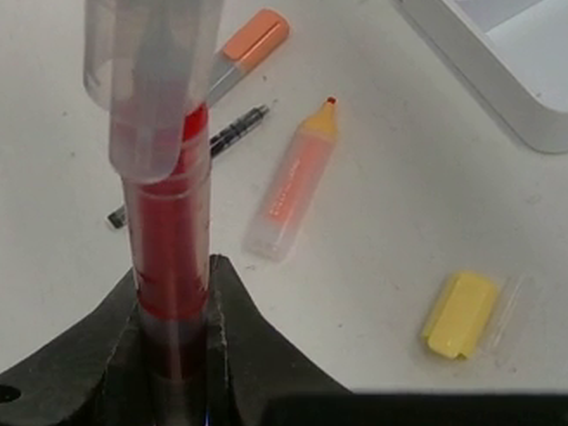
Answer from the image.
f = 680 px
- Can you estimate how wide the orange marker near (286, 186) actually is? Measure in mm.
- 24 mm.
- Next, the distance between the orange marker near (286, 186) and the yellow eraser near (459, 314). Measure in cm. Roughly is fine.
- 11 cm.
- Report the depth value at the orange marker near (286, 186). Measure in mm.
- 373 mm.
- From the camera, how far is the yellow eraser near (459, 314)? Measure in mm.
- 318 mm.
